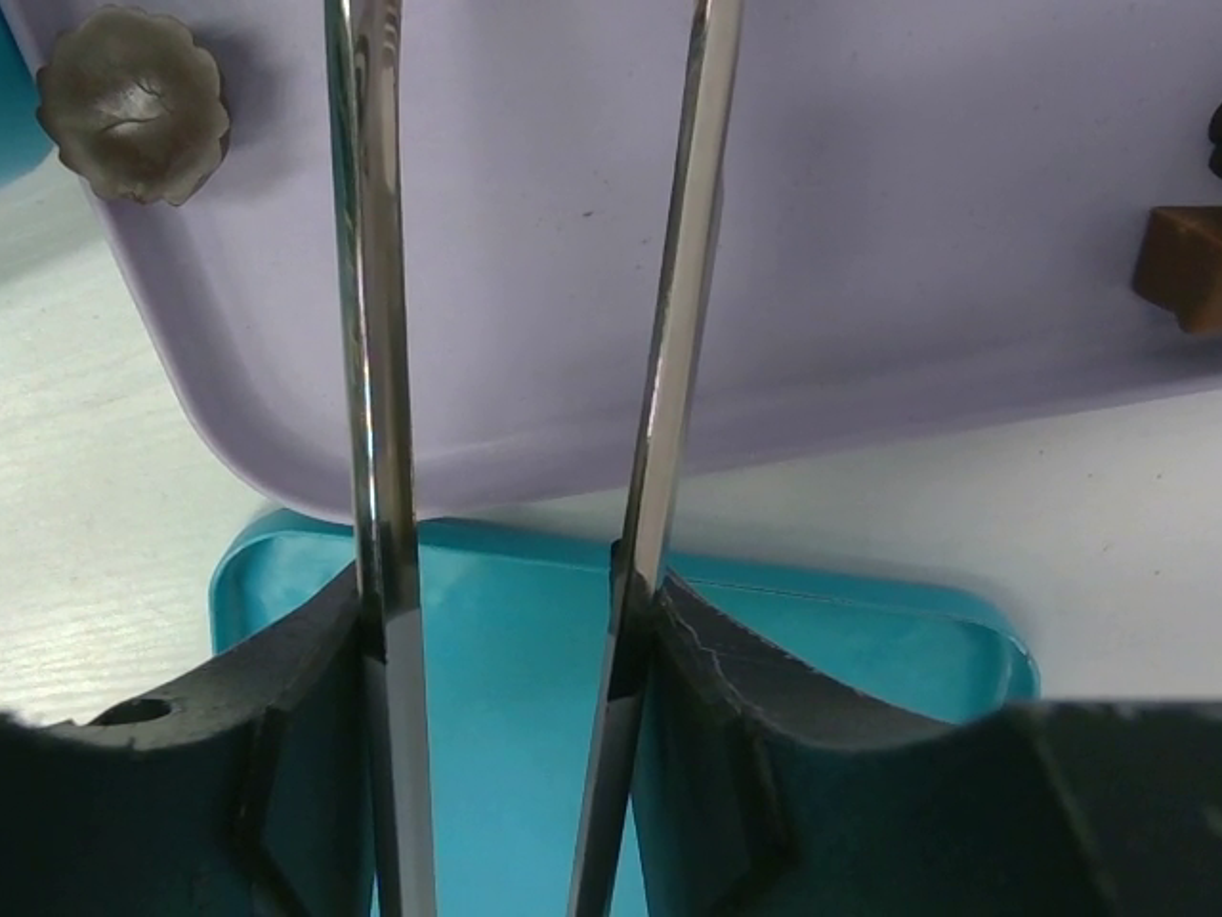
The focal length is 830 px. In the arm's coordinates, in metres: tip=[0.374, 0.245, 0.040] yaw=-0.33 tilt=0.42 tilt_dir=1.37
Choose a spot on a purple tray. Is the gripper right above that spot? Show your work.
Purple tray: at (972, 132)
Going straight down, the gripper lands at: (514, 489)
Offset right in the picture ~ 0.075 m
Offset up in the picture ~ 0.070 m
Picture right, in the arm's axes = (cos(yaw), sin(yaw)) = (cos(-0.33), sin(-0.33)) = (0.946, -0.324)
Picture up, in the arm's axes = (-sin(yaw), cos(yaw)) = (0.324, 0.946)
Move = offset right * picture right + offset up * picture up = 0.075 * (0.946, -0.324) + 0.070 * (0.324, 0.946) = (0.094, 0.042) m
Target = tip + move = (0.374, 0.245) + (0.094, 0.042) = (0.468, 0.287) m
Distance to move = sqrt(0.094**2 + 0.042**2) = 0.103 m
Lined up (within 0.02 m)? 0.103 >= 0.02, so no
